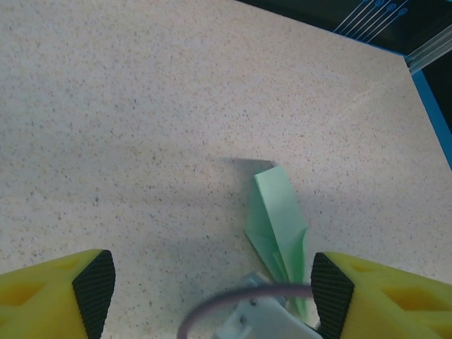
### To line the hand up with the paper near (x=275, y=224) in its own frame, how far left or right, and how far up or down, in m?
0.078 right, then 0.171 down

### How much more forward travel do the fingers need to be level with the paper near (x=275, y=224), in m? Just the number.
0.224

